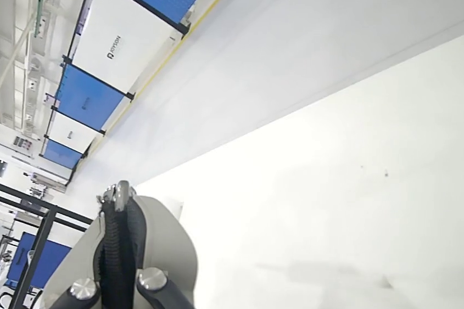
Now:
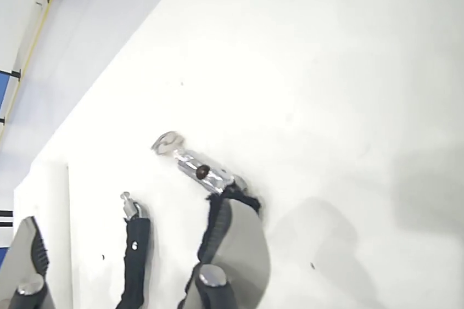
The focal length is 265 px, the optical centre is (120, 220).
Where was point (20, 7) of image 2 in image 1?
[153, 39]
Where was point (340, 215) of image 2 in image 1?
out of view
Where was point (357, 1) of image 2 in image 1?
out of view
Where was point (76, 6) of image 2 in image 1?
[205, 48]
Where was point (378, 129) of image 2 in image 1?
out of view
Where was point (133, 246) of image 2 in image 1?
moved
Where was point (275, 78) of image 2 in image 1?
out of view
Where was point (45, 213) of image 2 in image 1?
hidden
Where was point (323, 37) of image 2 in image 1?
out of view
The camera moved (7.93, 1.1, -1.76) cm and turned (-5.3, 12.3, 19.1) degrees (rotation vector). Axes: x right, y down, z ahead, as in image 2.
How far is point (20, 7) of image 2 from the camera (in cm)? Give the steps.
Same point in image 1: (153, 39)
Lens distortion: too large to triangulate
Estimated depth: about 269.2 cm
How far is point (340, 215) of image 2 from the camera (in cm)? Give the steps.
Same point in image 1: out of view, so can't triangulate
Estimated depth: about 12.9 cm
